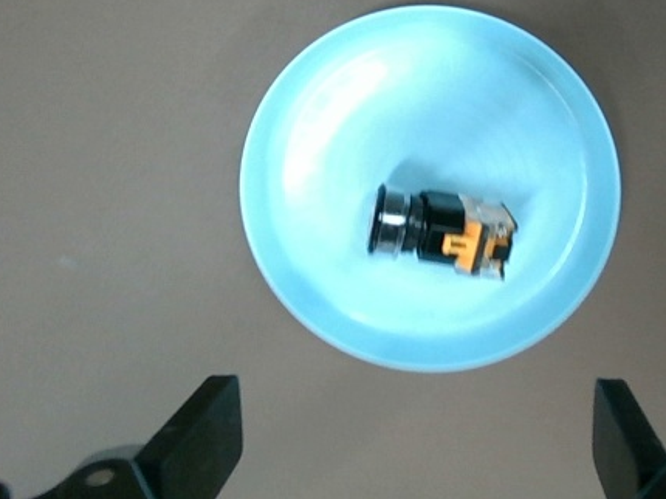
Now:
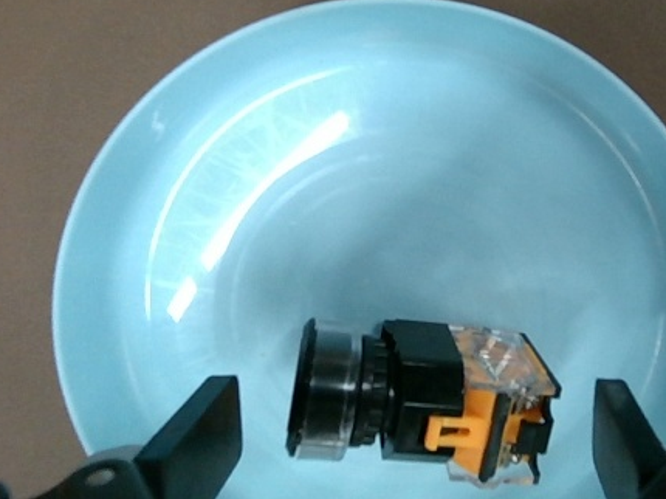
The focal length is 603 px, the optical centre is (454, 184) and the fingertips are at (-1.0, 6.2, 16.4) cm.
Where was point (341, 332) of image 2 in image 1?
[399, 192]
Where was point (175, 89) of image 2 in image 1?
[309, 55]
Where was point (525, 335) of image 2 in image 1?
[503, 203]
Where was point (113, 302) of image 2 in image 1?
[269, 171]
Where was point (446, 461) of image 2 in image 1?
[453, 261]
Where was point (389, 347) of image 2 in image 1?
[424, 202]
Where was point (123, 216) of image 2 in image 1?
[275, 123]
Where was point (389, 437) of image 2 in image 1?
[422, 247]
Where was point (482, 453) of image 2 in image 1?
[473, 258]
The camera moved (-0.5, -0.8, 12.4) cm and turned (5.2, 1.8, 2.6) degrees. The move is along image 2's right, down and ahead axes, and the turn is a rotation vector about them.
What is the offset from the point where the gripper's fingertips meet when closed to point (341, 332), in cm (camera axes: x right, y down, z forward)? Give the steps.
In image 1: (399, 192)
Lens distortion: small
Corrected for the turn = (399, 192) rotated by (-5.2, -1.8, -2.6) degrees = (381, 250)
Shift in y = 250 - 332 = -82 px
Pixels from centre = 250 - 184 = 66 px
Depth = (focal length · move down - pixels from centre · move ahead) / shift = (603 · (-0.8) - 66 · 12.4) / (-82) = (-482.4 - 818.4) / (-82) = -1300.8 / (-82) = 15.9 cm
Right of the camera = (x - centre x) · depth / focal length = (341 - 454) · 15.9 / 603 = -3.0 cm
Down from the camera = (y - centre y) · depth / focal length = (332 - 184) · 15.9 / 603 = 3.9 cm
Offset = (right, down, depth) - fingertips = (-3.0, 3.9, 15.9) - (-1.0, 6.2, 16.4) = (-2.0, -2.3, -0.5) cm
Between the fingers? no
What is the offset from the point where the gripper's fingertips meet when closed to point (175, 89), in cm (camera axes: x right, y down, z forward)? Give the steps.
In image 1: (309, 55)
Lens distortion: small
Corrected for the turn = (309, 55) rotated by (-5.2, -1.8, -2.6) degrees = (287, 118)
Shift in x = 287 - 175 = 112 px
Pixels from centre = 287 - 454 = -167 px
Depth = (focal length · move right - pixels from centre · move ahead) / shift = (603 · (-0.5) - (-167) · 12.4) / 112 = (-301.5 - (-2070.8)) / 112 = 1769.3 / 112 = 15.8 cm
Right of the camera = (x - centre x) · depth / focal length = (175 - 454) · 15.8 / 603 = -7.3 cm
Down from the camera = (y - centre y) · depth / focal length = (89 - 184) · 15.8 / 603 = -2.5 cm
Offset = (right, down, depth) - fingertips = (-7.3, -2.5, 15.8) - (-1.0, 6.2, 16.4) = (-6.3, -8.7, -0.6) cm
Between the fingers? no
